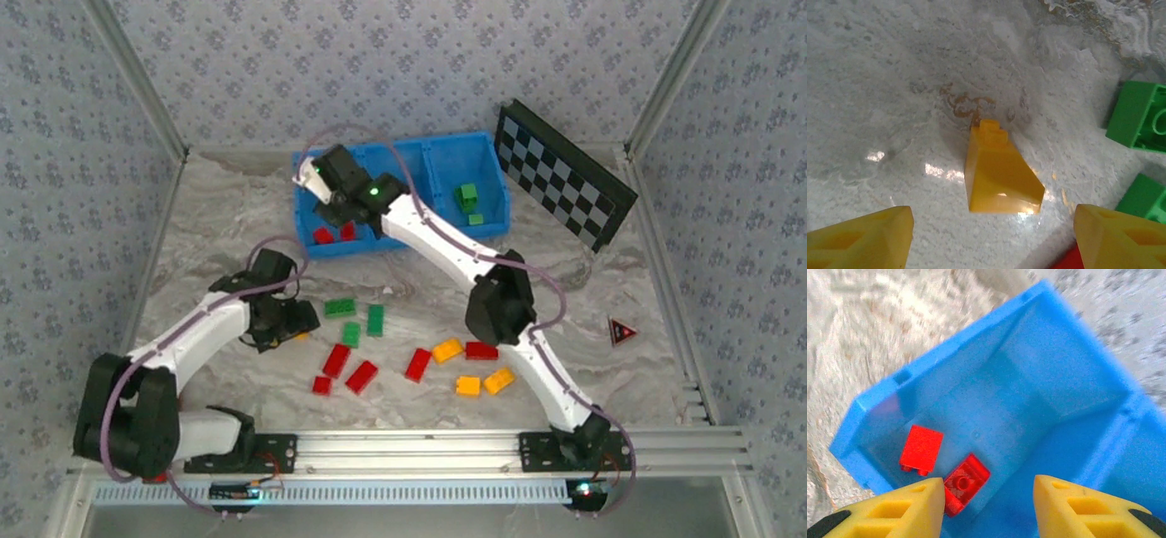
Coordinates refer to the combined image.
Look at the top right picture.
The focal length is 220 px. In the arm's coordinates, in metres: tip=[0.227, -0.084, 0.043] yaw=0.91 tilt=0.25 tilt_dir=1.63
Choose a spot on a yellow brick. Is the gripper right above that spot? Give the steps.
Yellow brick: pixel (1000, 179)
Going straight down, the gripper lands at: (992, 217)
Offset right in the image ≈ 0.002 m
Offset up in the image ≈ 0.018 m
Image right, in the arm's axes = (cos(yaw), sin(yaw)) = (cos(0.91), sin(0.91)) = (0.614, 0.790)
Image up, in the arm's axes = (-sin(yaw), cos(yaw)) = (-0.790, 0.614)
Move = offset right × image right + offset up × image up = 0.002 × (0.614, 0.790) + 0.018 × (-0.790, 0.614) = (-0.013, 0.013) m
Target = tip + move = (0.227, -0.084) + (-0.013, 0.013) = (0.214, -0.071) m
Length of the move = √((-0.013)² + 0.013²) = 0.018 m
Lined up (within 0.02 m)? 0.018 < 0.02, so yes
